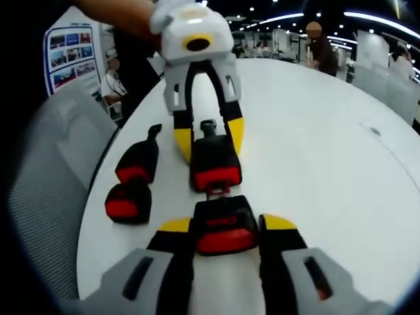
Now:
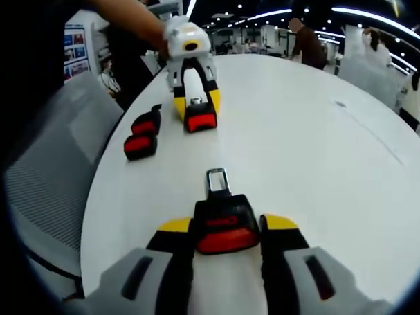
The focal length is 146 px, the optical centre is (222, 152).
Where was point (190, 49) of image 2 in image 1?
[197, 49]
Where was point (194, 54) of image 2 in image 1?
[206, 56]
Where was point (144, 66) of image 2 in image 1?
[152, 68]
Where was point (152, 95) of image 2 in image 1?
[154, 106]
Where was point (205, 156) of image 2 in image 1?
hidden
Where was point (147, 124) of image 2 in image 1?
[137, 169]
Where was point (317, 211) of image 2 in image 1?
out of view
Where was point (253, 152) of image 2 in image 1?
hidden
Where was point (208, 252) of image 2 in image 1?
on the gripper
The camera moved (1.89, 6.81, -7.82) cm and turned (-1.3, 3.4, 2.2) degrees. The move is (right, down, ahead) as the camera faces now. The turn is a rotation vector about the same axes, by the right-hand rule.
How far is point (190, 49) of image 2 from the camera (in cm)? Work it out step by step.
Same point in image 1: (197, 49)
Lens distortion: too large to triangulate
Depth by eye ~ 20.4 cm
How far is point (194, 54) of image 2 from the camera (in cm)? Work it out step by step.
Same point in image 1: (206, 56)
Lens distortion: too large to triangulate
Depth by eye ~ 22.3 cm
